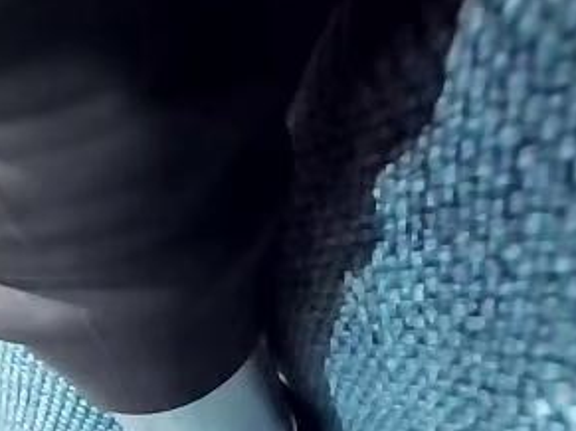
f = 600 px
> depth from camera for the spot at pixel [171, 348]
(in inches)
2.9
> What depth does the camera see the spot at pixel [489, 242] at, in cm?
6.2
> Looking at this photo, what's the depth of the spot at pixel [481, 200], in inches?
2.4
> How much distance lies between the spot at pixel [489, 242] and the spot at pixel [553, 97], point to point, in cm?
1.5
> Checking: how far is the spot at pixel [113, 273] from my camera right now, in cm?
6.5
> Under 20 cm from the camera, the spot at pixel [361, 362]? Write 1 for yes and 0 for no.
1
